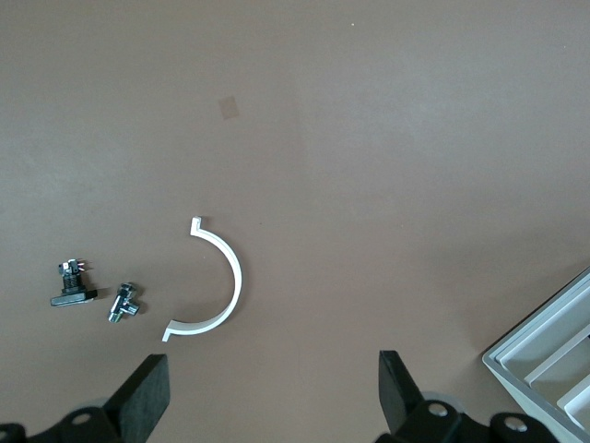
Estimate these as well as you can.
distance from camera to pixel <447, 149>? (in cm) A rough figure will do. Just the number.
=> 54
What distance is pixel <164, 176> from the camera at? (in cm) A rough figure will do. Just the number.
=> 52
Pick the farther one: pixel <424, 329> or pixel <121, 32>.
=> pixel <424, 329>
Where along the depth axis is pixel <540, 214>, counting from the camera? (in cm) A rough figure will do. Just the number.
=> 56
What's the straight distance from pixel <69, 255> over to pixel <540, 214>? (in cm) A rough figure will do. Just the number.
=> 73
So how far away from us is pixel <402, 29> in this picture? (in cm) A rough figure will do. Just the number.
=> 51
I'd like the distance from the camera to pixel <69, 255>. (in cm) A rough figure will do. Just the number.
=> 53
